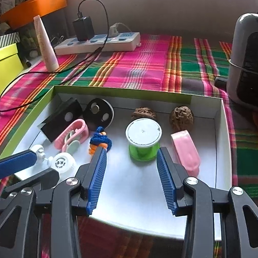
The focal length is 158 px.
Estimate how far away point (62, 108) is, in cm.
19.3
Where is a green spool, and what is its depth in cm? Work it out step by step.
Position in the image: (143, 141)
Edges: (127, 140), (159, 140)
Apparent span = 159 - 127 = 32 px
True span: about 3.0 cm
Depth = focal length * true span / apparent span = 158 * 3.0 / 32 = 14.8 cm
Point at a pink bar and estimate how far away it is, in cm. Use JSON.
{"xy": [185, 153], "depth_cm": 13.2}
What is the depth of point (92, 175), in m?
0.084
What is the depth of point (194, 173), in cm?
12.6
